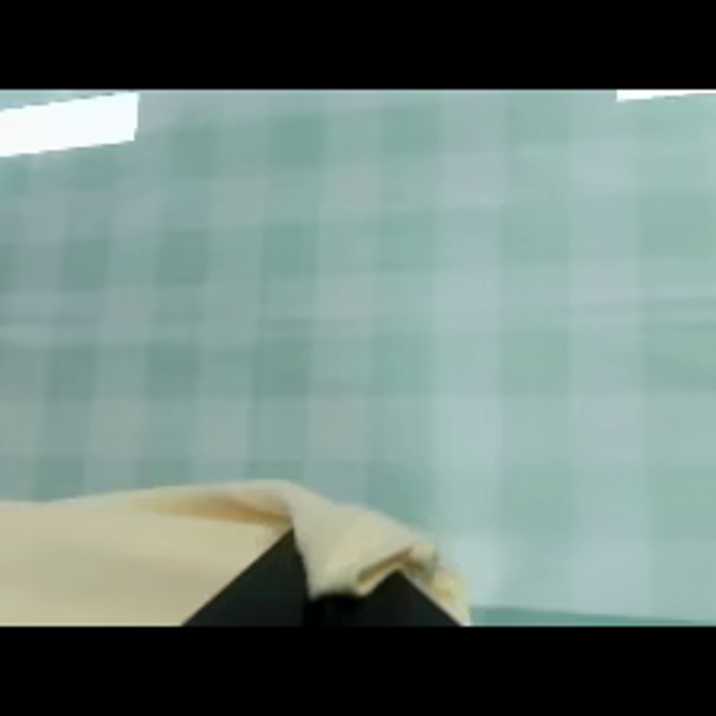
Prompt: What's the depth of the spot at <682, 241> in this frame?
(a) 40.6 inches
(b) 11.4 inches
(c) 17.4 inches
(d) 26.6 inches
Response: (c) 17.4 inches

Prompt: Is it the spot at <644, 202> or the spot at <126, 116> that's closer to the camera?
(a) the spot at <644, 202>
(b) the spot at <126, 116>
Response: (a) the spot at <644, 202>

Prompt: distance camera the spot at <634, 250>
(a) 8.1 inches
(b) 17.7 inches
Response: (b) 17.7 inches

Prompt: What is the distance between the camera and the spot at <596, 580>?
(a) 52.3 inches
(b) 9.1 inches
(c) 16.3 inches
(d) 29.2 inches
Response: (c) 16.3 inches

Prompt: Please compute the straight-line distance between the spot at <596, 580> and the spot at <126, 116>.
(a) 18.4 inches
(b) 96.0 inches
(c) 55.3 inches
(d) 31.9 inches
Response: (a) 18.4 inches

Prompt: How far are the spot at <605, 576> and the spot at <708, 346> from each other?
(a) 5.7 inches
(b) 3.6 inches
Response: (a) 5.7 inches

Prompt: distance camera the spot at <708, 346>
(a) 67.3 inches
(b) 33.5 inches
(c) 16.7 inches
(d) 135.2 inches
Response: (c) 16.7 inches

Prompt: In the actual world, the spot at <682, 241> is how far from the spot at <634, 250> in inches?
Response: 1.1 inches

